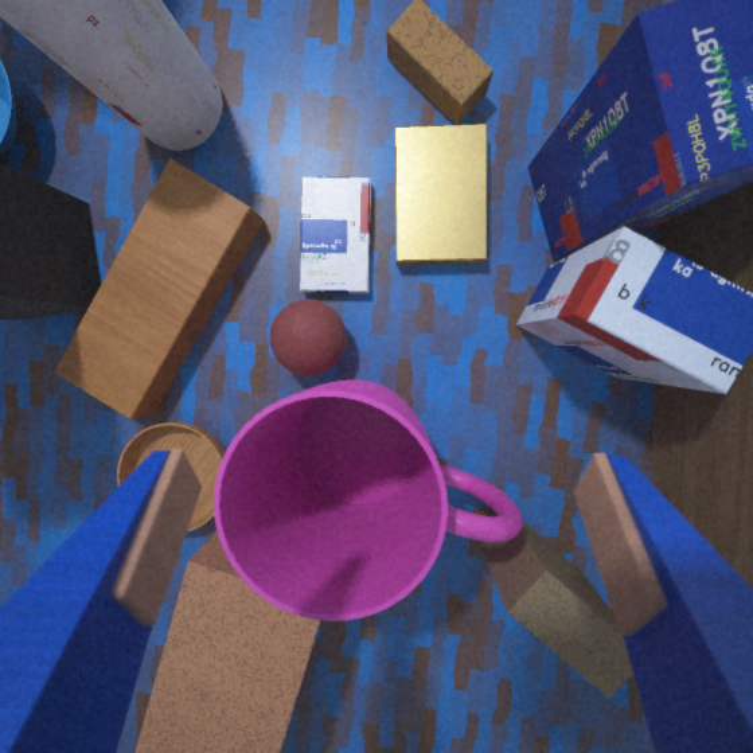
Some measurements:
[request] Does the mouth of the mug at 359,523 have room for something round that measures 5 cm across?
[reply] Yes
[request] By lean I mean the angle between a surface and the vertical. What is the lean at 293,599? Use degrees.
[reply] 1 degree
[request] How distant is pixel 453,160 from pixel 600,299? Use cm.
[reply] 12 cm
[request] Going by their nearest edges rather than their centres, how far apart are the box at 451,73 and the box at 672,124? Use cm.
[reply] 5 cm
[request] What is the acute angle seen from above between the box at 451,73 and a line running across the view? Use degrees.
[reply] 44 degrees
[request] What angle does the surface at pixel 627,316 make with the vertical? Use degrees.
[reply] 90 degrees
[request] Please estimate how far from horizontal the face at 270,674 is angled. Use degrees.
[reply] 0 degrees
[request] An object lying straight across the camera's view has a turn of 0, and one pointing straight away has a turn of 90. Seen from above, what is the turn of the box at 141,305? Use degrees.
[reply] 59 degrees
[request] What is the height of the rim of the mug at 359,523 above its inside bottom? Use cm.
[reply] 11 cm
